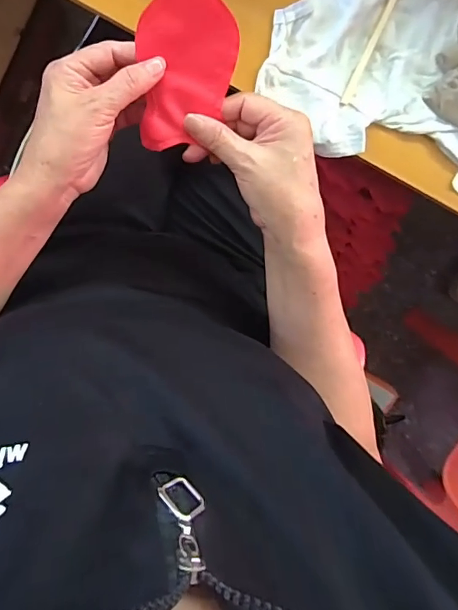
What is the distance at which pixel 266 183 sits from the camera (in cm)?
31.2

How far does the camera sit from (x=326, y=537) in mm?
239

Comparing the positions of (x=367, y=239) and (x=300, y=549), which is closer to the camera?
(x=300, y=549)

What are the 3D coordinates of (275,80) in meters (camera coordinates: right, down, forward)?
(0.044, -0.207, 0.395)

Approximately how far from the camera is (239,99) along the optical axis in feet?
1.03

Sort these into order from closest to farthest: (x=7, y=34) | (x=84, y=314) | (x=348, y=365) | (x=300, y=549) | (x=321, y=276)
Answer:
(x=300, y=549), (x=84, y=314), (x=321, y=276), (x=348, y=365), (x=7, y=34)

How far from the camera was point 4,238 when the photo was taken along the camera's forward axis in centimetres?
30.0

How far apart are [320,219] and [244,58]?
18.1cm

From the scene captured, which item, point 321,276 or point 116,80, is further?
point 321,276

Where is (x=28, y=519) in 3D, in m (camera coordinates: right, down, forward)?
(-0.078, 0.079, 0.187)

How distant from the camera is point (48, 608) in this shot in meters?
0.16

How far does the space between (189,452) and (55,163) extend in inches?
7.54

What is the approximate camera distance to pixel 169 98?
12.07 inches

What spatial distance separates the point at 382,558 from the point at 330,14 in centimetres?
39.8

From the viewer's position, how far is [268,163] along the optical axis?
0.31 m

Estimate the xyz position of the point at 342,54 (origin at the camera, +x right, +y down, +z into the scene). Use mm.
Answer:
(107, -236, 405)

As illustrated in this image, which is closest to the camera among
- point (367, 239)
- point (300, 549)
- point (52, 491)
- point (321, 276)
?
point (52, 491)

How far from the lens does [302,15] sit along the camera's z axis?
14.88 inches

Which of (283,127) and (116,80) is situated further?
(283,127)

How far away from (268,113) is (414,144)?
0.20 metres

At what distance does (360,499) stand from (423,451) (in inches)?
40.85

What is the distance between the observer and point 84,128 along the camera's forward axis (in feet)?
0.90
